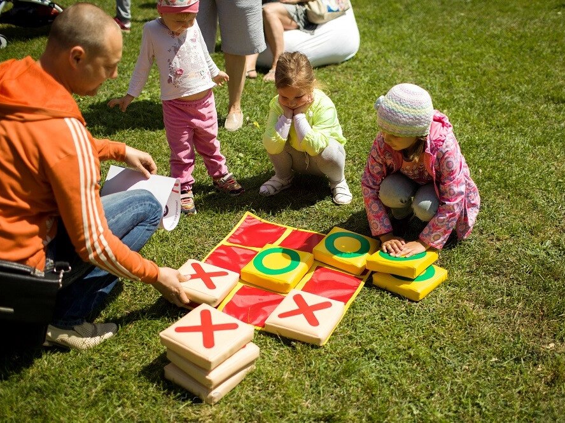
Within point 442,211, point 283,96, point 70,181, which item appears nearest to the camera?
point 70,181

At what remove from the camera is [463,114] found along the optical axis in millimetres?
4875

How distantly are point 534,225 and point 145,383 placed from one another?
2.58 meters

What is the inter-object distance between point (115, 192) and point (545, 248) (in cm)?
257

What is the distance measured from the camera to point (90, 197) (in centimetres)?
214

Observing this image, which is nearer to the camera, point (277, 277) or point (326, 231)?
point (277, 277)

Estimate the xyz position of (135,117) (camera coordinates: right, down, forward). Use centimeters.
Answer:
(-139, -89, 506)

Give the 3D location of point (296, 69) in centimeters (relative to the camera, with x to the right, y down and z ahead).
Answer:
(9, -91, 339)

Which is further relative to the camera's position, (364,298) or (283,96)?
(283,96)

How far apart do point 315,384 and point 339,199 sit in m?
1.61

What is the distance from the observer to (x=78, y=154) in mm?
2078

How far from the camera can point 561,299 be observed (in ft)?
9.31

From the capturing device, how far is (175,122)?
12.1ft

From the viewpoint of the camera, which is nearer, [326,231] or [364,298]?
[364,298]

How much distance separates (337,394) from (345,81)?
157 inches

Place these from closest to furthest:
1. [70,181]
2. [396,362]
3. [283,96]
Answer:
[70,181]
[396,362]
[283,96]

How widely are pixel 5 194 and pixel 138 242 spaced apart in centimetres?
80

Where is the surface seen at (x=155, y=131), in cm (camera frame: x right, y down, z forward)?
(-114, -72, 481)

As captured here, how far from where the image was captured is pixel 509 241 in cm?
331

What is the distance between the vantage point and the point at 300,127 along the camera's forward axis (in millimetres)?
3563

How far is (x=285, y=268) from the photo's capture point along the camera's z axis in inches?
120

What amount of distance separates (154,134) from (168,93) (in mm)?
1190

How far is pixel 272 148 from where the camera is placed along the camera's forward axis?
12.1 feet
